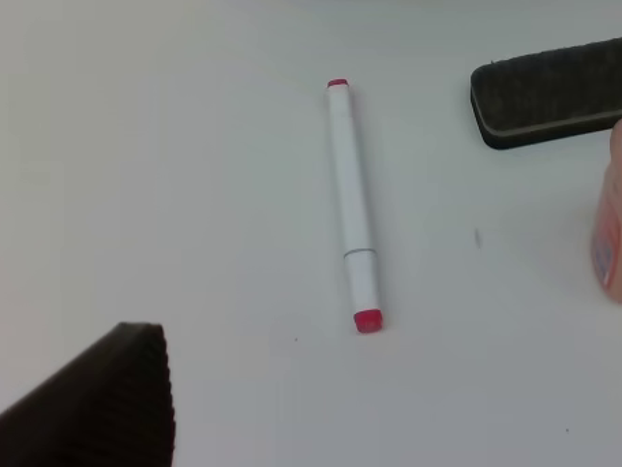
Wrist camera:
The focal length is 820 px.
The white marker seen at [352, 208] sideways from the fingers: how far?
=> 2.9 centimetres left.
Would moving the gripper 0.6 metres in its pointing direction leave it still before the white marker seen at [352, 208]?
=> No.
